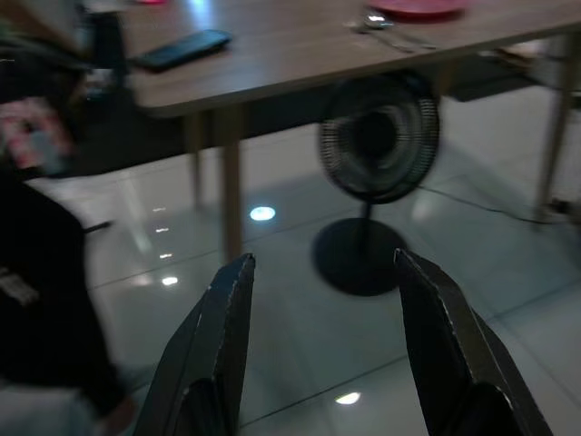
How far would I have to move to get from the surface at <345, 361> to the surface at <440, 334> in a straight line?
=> About 92.2 cm.
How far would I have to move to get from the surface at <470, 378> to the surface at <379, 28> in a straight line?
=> About 71.7 cm.
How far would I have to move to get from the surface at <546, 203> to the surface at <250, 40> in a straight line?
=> About 106.5 cm.
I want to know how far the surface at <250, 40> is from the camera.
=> About 65.1 cm.
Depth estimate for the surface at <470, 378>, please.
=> About 6.6 cm.
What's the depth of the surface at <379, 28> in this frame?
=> About 66.8 cm.
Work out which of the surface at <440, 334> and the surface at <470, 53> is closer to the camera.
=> The surface at <440, 334>.
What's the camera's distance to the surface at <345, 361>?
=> About 92.8 cm.
